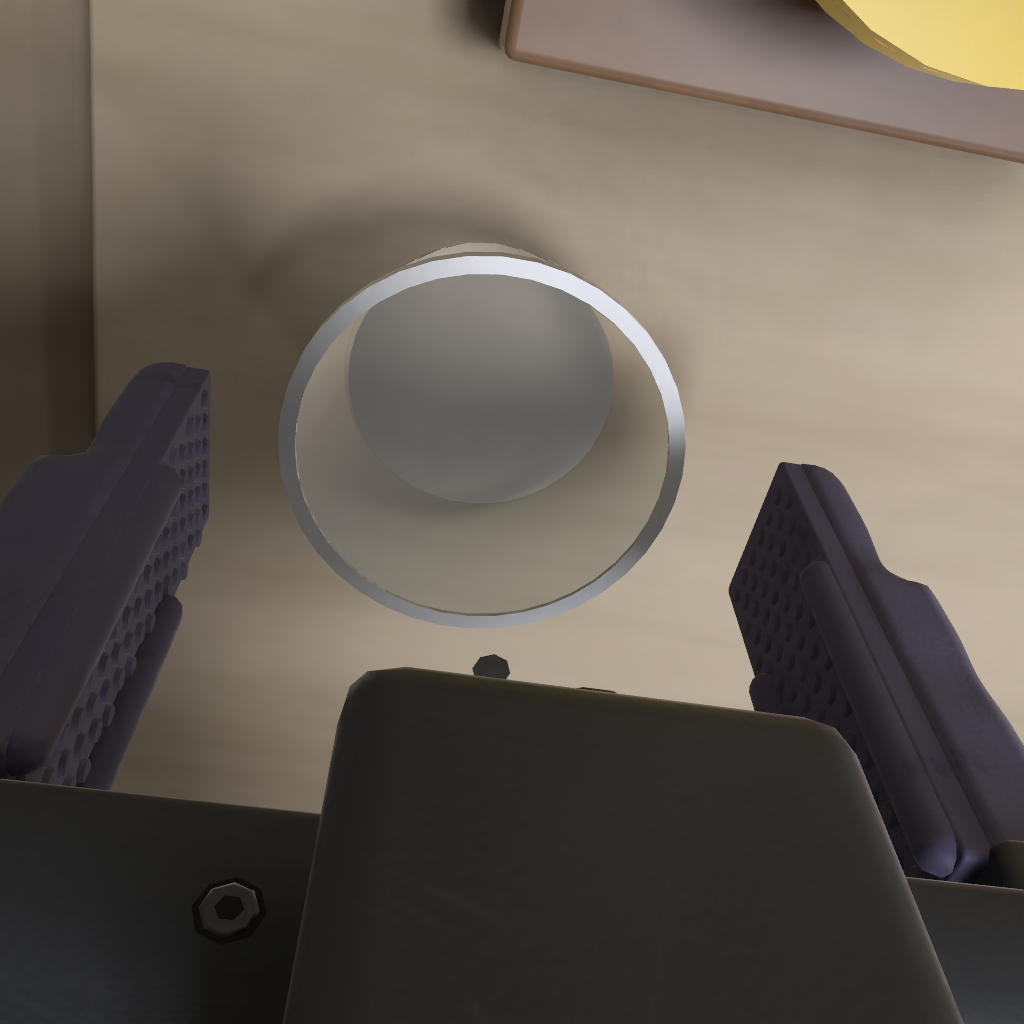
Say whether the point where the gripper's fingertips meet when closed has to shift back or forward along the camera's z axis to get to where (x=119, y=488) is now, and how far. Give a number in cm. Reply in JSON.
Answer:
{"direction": "back", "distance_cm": 4.2}

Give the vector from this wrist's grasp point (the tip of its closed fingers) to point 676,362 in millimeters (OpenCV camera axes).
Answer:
(40, -29, 52)

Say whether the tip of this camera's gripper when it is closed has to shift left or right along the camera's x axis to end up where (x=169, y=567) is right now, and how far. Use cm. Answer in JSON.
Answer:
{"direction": "left", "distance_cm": 4.4}

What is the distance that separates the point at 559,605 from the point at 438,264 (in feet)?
0.230

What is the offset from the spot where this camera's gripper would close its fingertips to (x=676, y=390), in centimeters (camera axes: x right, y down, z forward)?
(3.3, -1.7, 1.0)

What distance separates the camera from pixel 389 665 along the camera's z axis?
24.5 centimetres

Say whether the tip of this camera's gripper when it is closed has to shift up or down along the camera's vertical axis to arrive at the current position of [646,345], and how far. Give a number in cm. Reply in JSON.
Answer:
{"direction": "up", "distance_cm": 2.5}

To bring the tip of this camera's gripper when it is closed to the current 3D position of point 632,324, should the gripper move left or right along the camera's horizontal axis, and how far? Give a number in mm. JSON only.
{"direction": "right", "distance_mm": 24}

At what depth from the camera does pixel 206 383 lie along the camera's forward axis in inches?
5.64

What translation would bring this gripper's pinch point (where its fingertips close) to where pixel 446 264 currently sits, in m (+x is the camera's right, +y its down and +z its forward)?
(-0.007, -0.037, -0.002)

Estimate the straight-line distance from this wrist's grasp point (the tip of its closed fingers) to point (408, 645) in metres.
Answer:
0.095

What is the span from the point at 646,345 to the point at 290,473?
0.221 feet

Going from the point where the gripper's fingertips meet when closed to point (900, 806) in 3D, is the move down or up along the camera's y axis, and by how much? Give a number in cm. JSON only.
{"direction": "down", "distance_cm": 3.5}

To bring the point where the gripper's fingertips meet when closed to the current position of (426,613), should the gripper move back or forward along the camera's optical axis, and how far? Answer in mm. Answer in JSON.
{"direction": "forward", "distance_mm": 30}

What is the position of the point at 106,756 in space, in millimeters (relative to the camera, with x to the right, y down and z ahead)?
(-47, 29, 112)

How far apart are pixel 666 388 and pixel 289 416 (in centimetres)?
6.6

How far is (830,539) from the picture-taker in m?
0.138

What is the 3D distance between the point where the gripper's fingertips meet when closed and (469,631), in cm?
9.0

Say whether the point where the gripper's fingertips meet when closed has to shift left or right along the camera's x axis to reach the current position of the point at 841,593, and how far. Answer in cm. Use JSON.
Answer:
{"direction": "right", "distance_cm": 4.8}

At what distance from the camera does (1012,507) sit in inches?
9.06
